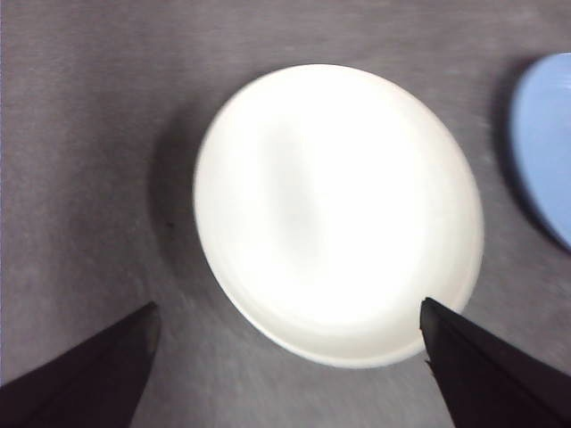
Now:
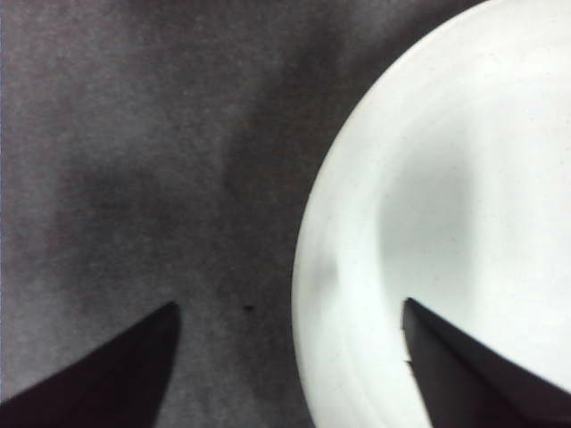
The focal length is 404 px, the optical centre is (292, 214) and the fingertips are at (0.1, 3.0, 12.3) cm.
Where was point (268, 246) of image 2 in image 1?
[181, 191]
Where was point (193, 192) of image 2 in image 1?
[137, 161]
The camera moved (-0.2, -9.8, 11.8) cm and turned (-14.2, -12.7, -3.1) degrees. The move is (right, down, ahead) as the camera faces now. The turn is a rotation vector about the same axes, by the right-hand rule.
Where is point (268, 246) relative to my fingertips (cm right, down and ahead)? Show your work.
Match in image 1: (181, 191)
Lens distortion: small
With the camera's turn undone = (181, 191) rotated by (14.2, 12.7, 3.1) degrees = (275, 86)
Disparity in y = 86 - 246 = -160 px
Pixels from centre = 86 - 214 = -128 px
Depth = (focal length · move down - pixels from centre · move ahead) / disparity = (404 · (-9.8) - (-128) · 11.8) / (-160) = (-3959.2 - (-1510.4)) / (-160) = -2448.8 / (-160) = 15.3 cm
Right of the camera = (x - centre x) · depth / focal length = (268 - 292) · 15.3 / 404 = -0.9 cm
Down from the camera = (y - centre y) · depth / focal length = (246 - 214) · 15.3 / 404 = 1.2 cm
Offset = (right, down, depth) - fingertips = (-0.9, 1.2, 15.3) - (0.1, 3.0, 12.3) = (-1.0, -1.8, 3.0) cm
Would closing now pinch that exact spot? no
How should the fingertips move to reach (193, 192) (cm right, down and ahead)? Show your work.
Match in image 1: (137, 161)
Lens distortion: small
With the camera's turn undone = (137, 161) rotated by (14.2, 12.7, 3.1) degrees = (233, 53)
Disparity in y = 53 - 192 = -139 px
Pixels from centre = 53 - 214 = -161 px
Depth = (focal length · move down - pixels from centre · move ahead) / disparity = (404 · (-9.8) - (-161) · 11.8) / (-139) = (-3959.2 - (-1899.8)) / (-139) = -2059.4 / (-139) = 14.8 cm
Right of the camera = (x - centre x) · depth / focal length = (193 - 292) · 14.8 / 404 = -3.6 cm
Down from the camera = (y - centre y) · depth / focal length = (192 - 214) · 14.8 / 404 = -0.8 cm
Offset = (right, down, depth) - fingertips = (-3.6, -0.8, 14.8) - (0.1, 3.0, 12.3) = (-3.7, -3.8, 2.5) cm
Would closing now pinch that exact spot? no
